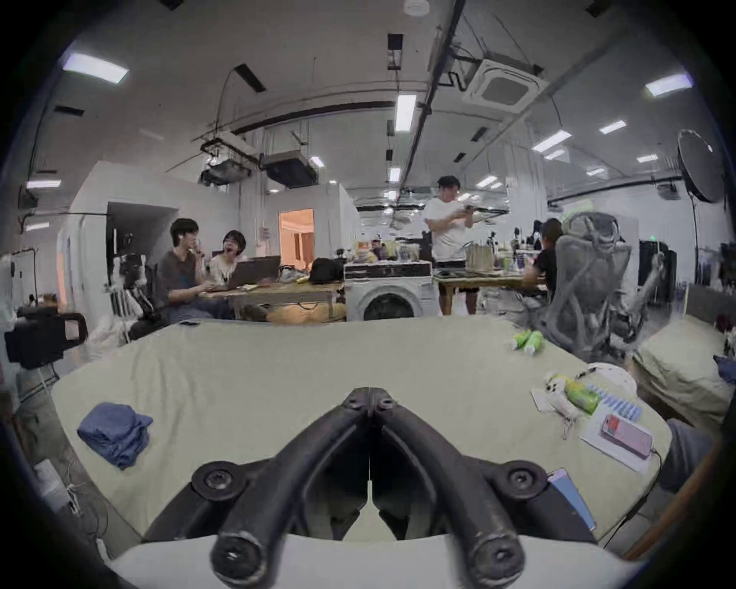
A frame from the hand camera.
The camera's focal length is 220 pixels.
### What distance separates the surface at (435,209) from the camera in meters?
2.0m.

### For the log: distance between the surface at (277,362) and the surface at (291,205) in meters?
6.3m.

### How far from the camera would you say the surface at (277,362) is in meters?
0.7m.

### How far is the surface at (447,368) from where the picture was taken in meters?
0.6m.

